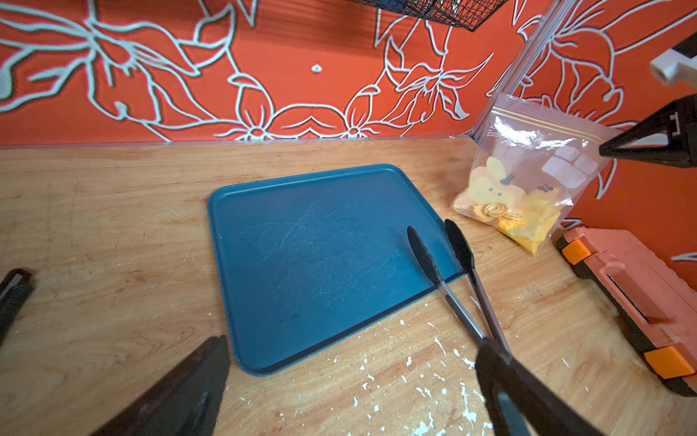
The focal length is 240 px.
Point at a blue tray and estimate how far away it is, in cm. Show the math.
Location: (318, 267)
Edges: (221, 285), (448, 242)
Apparent span = sqrt((448 - 221)^2 + (285 - 242)^2) = 231 px
True span: about 37.0 cm
Depth = focal length * true span / apparent span = 240 * 37.0 / 231 = 38.4 cm
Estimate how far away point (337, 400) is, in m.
0.261
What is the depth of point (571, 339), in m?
0.388
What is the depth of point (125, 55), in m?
0.354
